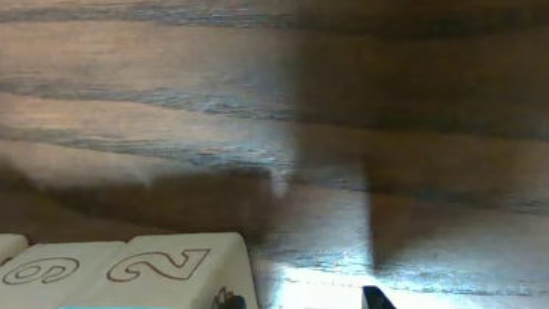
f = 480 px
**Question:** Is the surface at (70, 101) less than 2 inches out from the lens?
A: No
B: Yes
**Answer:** A

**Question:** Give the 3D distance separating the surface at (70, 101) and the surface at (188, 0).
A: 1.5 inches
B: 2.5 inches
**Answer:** A

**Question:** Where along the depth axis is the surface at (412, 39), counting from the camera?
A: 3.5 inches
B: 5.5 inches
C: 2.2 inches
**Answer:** A

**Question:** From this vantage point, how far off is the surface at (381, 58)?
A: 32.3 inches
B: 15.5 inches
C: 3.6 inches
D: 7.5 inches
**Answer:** C

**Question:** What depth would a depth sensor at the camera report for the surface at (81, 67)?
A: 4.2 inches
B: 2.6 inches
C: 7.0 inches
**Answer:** A

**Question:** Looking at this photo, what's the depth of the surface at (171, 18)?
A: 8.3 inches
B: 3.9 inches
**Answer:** B

